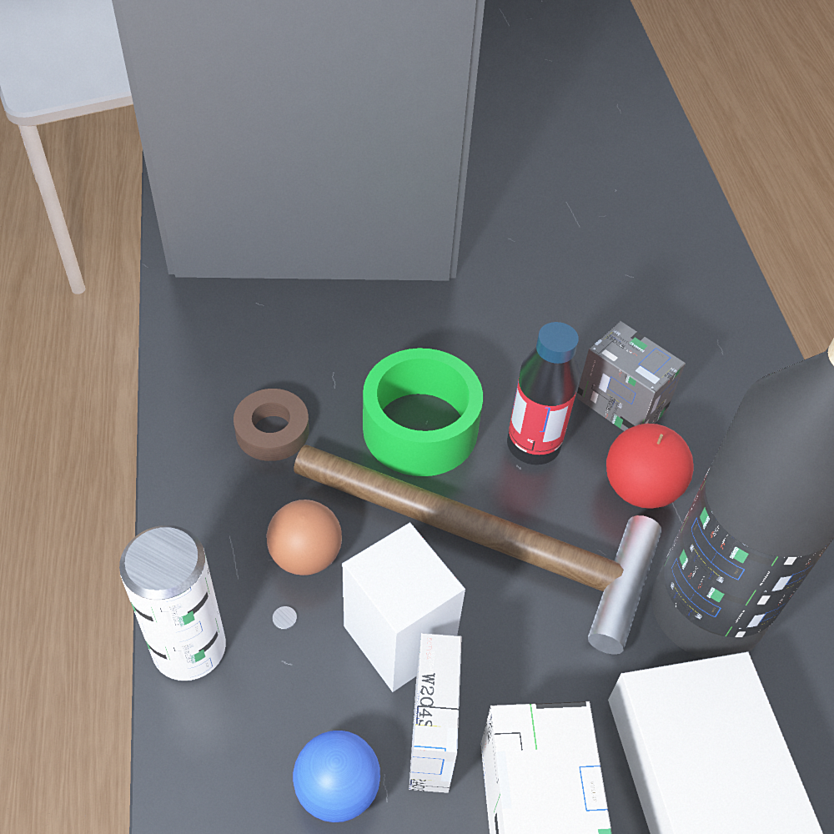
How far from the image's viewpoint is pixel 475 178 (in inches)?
42.61

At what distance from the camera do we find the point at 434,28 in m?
0.776

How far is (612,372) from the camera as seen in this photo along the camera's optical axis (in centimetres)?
85.4

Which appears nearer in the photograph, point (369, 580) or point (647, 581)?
point (369, 580)

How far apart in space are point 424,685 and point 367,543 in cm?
17.6

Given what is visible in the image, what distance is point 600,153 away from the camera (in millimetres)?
1116

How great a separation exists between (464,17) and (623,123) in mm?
428

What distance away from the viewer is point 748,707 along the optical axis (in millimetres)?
693

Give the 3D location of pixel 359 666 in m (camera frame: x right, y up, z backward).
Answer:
(-0.042, -0.182, -0.750)

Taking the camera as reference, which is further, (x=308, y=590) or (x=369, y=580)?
(x=308, y=590)

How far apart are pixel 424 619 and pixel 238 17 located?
1.506ft

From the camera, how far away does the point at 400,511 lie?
81.6 centimetres

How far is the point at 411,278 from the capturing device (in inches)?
38.88

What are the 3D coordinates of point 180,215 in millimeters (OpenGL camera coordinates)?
(-210, 179, -916)

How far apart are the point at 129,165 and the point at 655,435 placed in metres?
1.959

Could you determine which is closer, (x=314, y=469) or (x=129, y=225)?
(x=314, y=469)

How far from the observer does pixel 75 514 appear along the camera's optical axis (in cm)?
187.0
